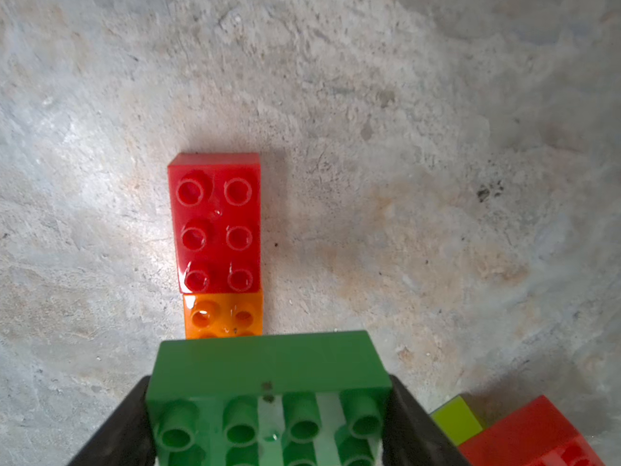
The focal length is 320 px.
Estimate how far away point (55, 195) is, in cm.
13.3
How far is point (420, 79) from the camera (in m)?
0.126
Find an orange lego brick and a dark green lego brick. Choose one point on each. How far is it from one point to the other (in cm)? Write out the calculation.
Orange lego brick: at (217, 314), depth ~ 12.4 cm
Dark green lego brick: at (230, 387), depth ~ 8.1 cm
Difference across the image ~ 1.0 cm
Depth difference = 12.4 - 8.1 = 4.3 cm
Total distance = sqrt(difference across the image**2 + depth difference**2) = sqrt(1.0**2 + 4.3**2) = 4.4 cm
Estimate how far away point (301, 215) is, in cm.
14.2
